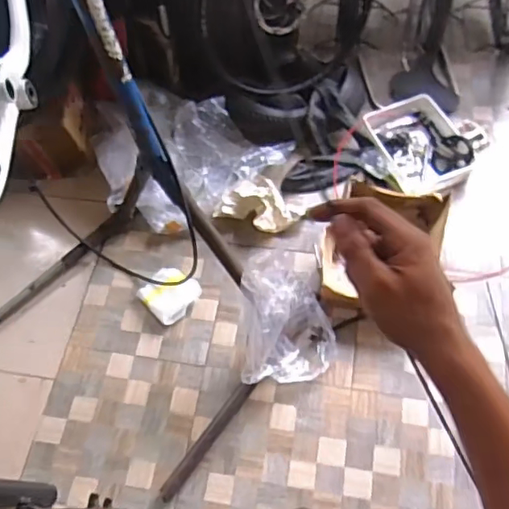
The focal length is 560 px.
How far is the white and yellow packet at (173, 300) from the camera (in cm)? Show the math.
Opposite edges: (157, 319), (196, 280)
Actual size ≈ 16.1 cm
Apparent size = √((196 − 157)² + (319 − 280)²) = 55 px
Distance from the camera = focal length × actual size / apparent size = 560 × 16.1 / 55 = 163.9 cm
